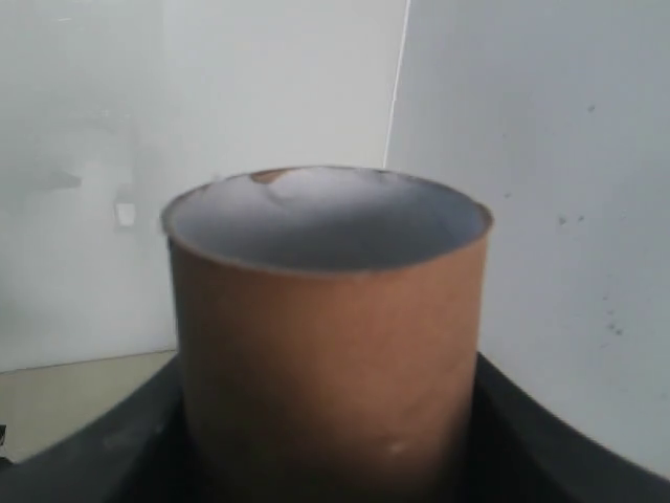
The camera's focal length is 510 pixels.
Camera distance of the brown tube seen at [326, 335]?
6.8 cm

What's the length of the vector from the brown tube seen at [326, 335] to the spot at pixel [123, 157]?
61.7 cm

Which sits in front relative to the camera, the spot at pixel [404, 26] or the spot at pixel [123, 157]?
The spot at pixel [123, 157]

What depth would a depth sensor at the camera report for the spot at pixel [190, 90]?
62.7 cm

the camera and the spot at pixel [60, 471] less than 3 cm apart? Reply YES or NO.
NO

